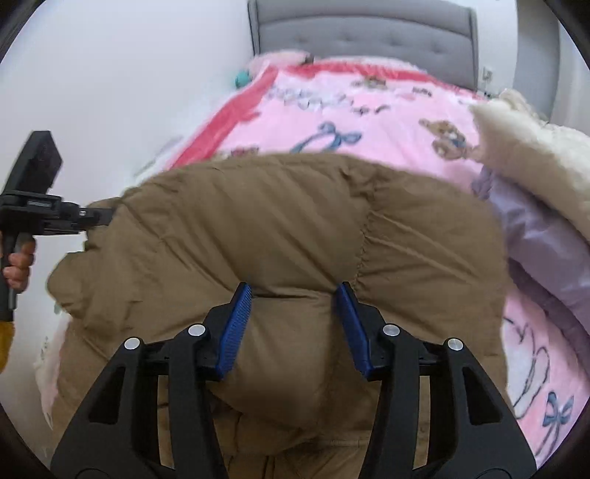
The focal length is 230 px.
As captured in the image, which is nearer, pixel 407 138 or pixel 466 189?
pixel 466 189

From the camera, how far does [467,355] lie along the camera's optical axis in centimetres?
5.4

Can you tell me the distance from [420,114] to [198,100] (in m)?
0.943

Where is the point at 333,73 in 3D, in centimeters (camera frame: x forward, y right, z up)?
(86.7, 19.4, 75.8)

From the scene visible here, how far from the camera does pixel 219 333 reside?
77mm

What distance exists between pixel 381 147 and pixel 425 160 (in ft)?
0.333

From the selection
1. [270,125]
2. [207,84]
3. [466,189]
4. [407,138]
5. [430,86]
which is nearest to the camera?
[466,189]

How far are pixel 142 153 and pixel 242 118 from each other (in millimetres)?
405

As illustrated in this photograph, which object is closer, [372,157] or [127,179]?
[372,157]

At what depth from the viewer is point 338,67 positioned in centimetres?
87.9

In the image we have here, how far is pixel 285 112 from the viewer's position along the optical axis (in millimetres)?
613

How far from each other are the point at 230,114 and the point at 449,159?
0.654 m

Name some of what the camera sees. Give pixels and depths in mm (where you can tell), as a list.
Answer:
- lilac garment (546, 251)
- grey tufted headboard (365, 44): 981 mm

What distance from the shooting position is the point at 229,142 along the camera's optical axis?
52.1 centimetres

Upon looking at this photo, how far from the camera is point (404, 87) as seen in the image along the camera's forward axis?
721mm

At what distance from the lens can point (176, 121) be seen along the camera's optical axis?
785 mm

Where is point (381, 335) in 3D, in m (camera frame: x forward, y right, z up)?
(0.072, 0.032, -0.037)

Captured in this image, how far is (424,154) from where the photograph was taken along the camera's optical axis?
16.16 inches
